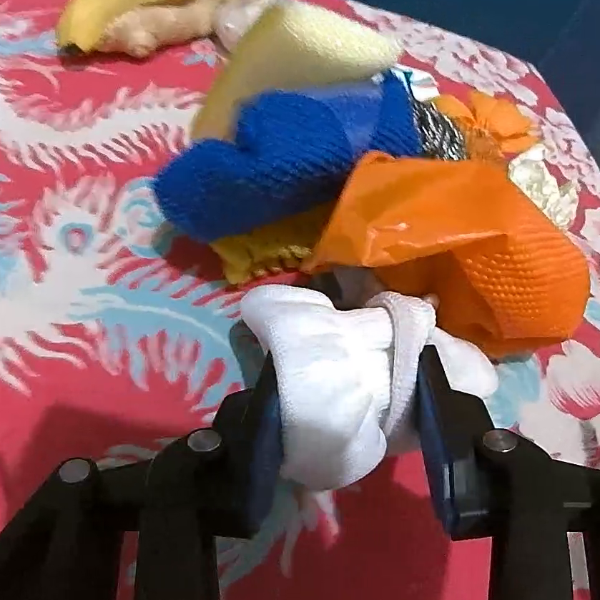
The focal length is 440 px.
From the orange ribbed bag at 448,229, how far is the yellow sponge at 297,45 in m? Answer in JSON. Answer: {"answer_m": 0.073}
Measure the width of the orange ribbed bag at 448,229 from the image. [m] Answer in JSON. Answer: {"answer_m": 0.049}
Do you know how wide the blue cloth at 289,161 is in m? Answer in JSON. Answer: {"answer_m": 0.035}
the depth at the orange ribbed bag at 448,229 in m? Answer in JSON. Answer: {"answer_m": 0.119}
